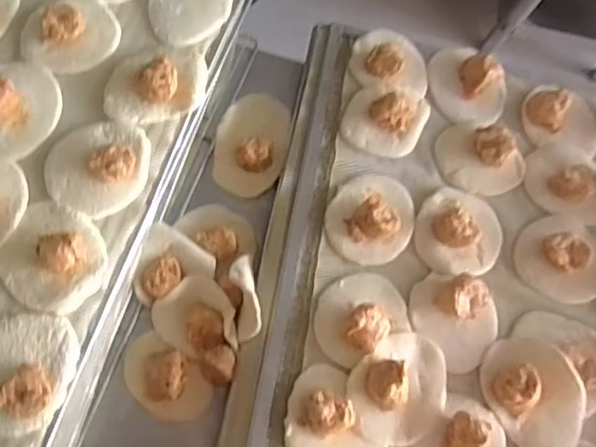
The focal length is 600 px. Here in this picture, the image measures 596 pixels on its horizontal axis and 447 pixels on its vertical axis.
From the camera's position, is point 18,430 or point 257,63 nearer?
point 18,430

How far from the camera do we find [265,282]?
0.615m

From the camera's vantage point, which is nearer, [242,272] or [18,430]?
[18,430]

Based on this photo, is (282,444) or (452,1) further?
(452,1)

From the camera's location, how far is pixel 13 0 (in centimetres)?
57.7

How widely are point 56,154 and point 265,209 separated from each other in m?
0.236

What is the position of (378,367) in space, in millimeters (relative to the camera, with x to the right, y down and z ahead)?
(69, 129, 580)

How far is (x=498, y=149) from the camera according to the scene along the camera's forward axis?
26.81 inches

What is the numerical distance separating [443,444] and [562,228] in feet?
0.903

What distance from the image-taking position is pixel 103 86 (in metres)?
0.575

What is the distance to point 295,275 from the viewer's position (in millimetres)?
613

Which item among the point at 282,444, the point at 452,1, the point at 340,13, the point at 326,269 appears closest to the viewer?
the point at 282,444

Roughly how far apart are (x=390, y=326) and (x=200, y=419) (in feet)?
0.672

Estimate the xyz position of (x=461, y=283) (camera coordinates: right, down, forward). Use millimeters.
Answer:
(153, 56, 620)

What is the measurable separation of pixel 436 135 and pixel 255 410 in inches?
14.20

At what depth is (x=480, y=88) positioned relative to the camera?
721 millimetres

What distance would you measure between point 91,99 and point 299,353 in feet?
1.051

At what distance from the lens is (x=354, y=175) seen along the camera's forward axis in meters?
0.665

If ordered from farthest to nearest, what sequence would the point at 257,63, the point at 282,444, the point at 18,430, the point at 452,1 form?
1. the point at 452,1
2. the point at 257,63
3. the point at 282,444
4. the point at 18,430

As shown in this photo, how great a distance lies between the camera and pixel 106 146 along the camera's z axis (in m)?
0.527

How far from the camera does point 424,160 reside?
27.41 inches

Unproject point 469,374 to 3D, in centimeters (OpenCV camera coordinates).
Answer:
(15.9, 14.2, 62.2)

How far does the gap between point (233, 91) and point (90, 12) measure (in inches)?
7.73
